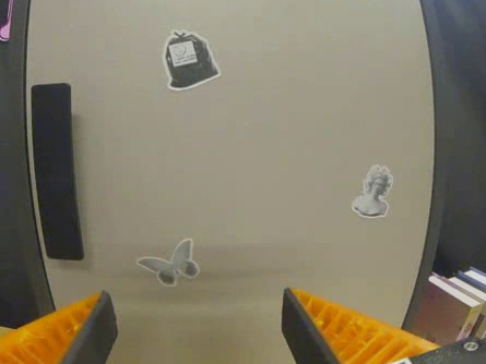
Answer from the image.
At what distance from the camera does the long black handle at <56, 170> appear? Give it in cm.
The depth is 22.4 centimeters.
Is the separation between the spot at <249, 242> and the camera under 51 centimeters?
yes
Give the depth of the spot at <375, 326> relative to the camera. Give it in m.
It's about 0.108 meters away.
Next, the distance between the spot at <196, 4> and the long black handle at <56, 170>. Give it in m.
That's roughly 0.175 meters.
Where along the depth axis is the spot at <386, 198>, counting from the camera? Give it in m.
It's 0.298 meters away.
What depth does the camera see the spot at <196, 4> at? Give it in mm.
Close to 237 millimeters.
